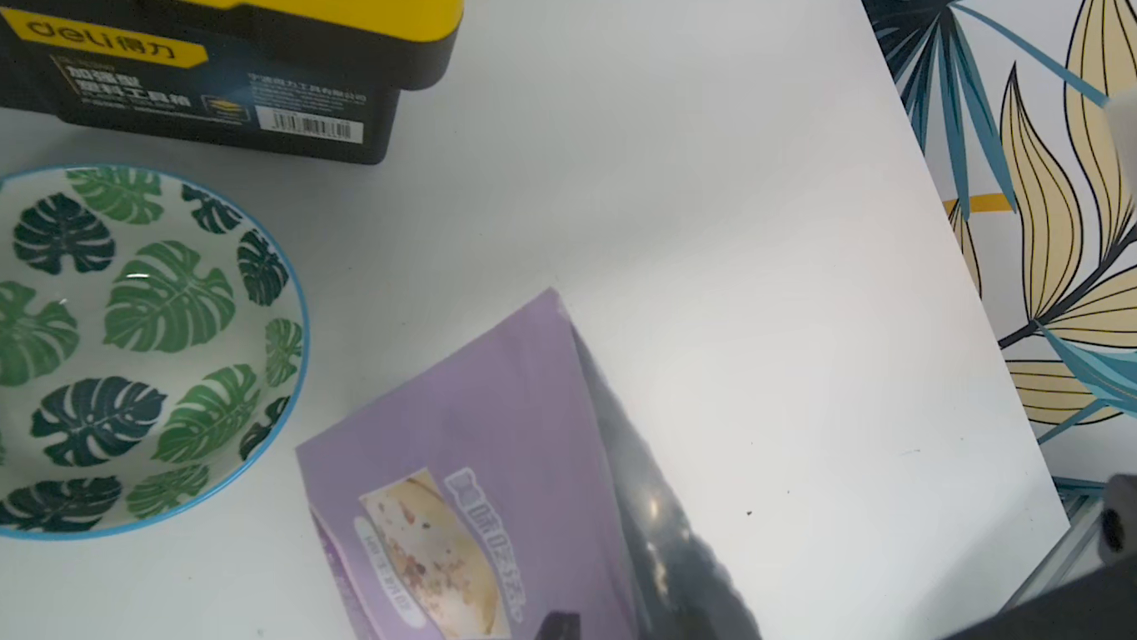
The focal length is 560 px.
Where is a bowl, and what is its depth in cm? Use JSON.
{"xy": [75, 339], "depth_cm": 22.4}
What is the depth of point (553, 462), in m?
0.108
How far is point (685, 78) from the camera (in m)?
0.417
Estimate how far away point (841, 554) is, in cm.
38.9
